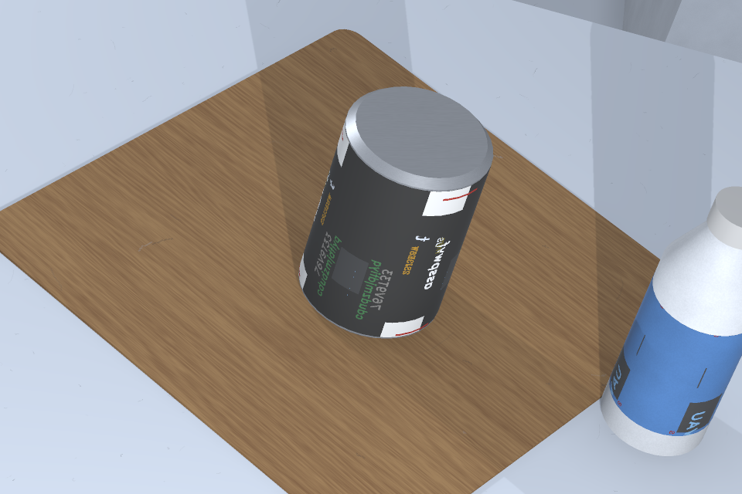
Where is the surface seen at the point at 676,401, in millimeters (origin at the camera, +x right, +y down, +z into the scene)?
(149, 75, 1406)

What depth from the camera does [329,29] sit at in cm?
161.9

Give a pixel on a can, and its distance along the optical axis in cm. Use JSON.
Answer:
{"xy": [394, 211], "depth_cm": 138.2}

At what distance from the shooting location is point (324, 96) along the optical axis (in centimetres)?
157.3

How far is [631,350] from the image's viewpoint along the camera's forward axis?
1412 mm

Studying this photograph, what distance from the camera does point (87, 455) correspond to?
4.404ft

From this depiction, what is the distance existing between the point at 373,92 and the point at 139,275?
149mm

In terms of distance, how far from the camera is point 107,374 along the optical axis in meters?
1.383

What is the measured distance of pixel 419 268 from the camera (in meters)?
1.409

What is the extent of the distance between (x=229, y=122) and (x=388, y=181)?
189mm

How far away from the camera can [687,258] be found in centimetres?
136.9

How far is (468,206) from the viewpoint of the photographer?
4.580 ft

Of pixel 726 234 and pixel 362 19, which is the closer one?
pixel 726 234

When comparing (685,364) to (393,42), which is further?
(393,42)

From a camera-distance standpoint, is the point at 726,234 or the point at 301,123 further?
the point at 301,123

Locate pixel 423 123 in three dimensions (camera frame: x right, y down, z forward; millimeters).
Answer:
(25, -60, 1400)

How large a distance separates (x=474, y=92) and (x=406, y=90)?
19.9 centimetres

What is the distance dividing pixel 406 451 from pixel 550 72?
0.329m
